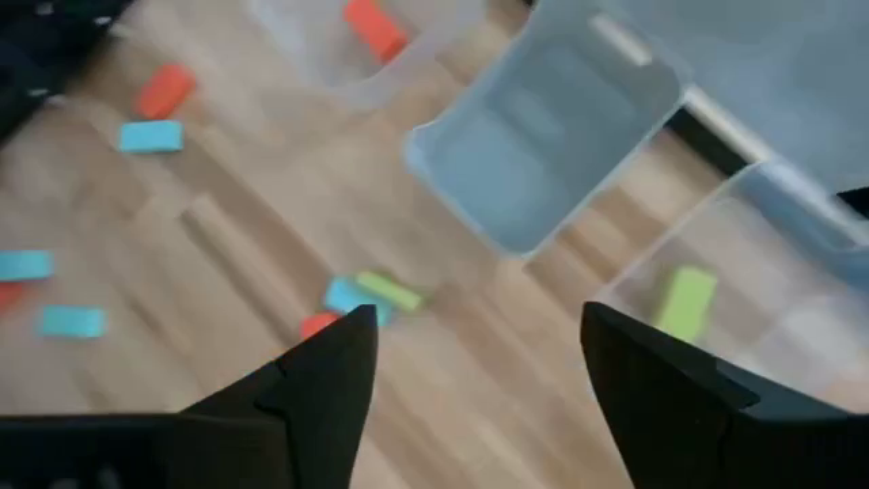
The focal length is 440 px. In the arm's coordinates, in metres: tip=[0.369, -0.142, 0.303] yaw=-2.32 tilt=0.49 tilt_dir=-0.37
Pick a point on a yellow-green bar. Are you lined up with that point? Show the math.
Yellow-green bar: pixel (372, 280)
Where the gripper would land: (518, 297)
Error right in the image ≈ -0.135 m
Error up in the image ≈ 0.015 m
Image right, in the arm's axes = (cos(yaw), sin(yaw)) = (cos(-2.32), sin(-2.32)) = (-0.681, -0.732)
Image up, in the arm's axes = (-sin(yaw), cos(yaw)) = (0.732, -0.681)
Move = error right × image right + error up × image up = -0.135 × (-0.681, -0.732) + 0.015 × (0.732, -0.681) = (0.103, 0.089) m
New position = tip + move = (0.369, -0.142) + (0.103, 0.089) = (0.472, -0.053) m
Distance to move = √(0.103² + 0.089²) = 0.136 m
Lined up (within 0.02 m)? 0.136 ≥ 0.02, so no
